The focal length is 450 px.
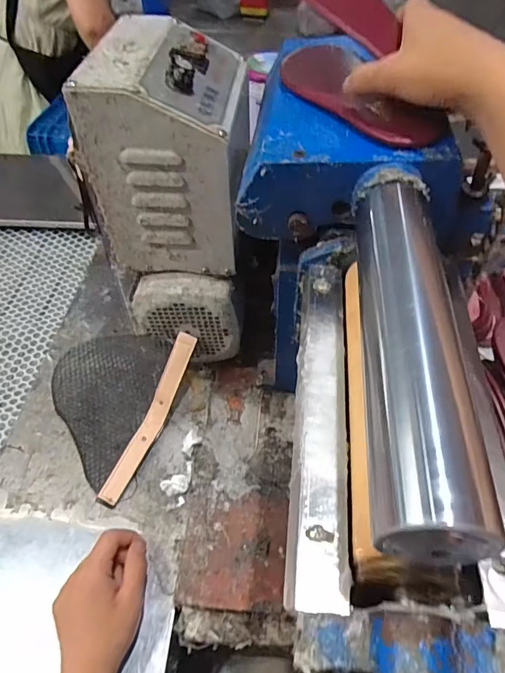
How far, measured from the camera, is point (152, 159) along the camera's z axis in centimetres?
42.2

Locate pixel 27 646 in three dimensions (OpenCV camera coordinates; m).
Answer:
(-0.223, 0.307, 0.441)

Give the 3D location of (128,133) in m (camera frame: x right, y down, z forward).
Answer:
(-0.111, -0.182, 0.407)

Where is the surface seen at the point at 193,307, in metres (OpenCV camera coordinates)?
(-0.069, -0.033, 0.529)

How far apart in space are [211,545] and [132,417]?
0.628 ft

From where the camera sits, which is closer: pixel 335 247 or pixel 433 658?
pixel 433 658

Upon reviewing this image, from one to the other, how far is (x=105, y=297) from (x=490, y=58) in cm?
60.9

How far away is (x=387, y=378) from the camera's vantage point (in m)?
0.23

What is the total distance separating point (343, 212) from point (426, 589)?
280 mm

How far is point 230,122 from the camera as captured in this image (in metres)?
0.42

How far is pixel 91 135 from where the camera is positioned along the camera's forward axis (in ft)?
1.35

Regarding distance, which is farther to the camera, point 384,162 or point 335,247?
point 335,247

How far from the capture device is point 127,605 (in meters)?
0.41

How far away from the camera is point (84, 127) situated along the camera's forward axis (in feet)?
1.34

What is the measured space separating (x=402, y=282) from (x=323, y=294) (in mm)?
107

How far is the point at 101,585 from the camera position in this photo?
16.06 inches

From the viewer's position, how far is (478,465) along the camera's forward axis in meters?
0.20

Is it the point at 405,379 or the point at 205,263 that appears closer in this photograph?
the point at 405,379

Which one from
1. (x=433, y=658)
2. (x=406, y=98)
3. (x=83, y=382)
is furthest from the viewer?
(x=83, y=382)

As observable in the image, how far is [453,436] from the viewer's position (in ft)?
0.67

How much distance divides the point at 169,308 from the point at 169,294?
19 mm

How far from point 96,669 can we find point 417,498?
0.35 meters

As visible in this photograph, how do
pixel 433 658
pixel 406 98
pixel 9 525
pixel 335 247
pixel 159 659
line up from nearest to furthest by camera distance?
pixel 433 658
pixel 406 98
pixel 335 247
pixel 159 659
pixel 9 525
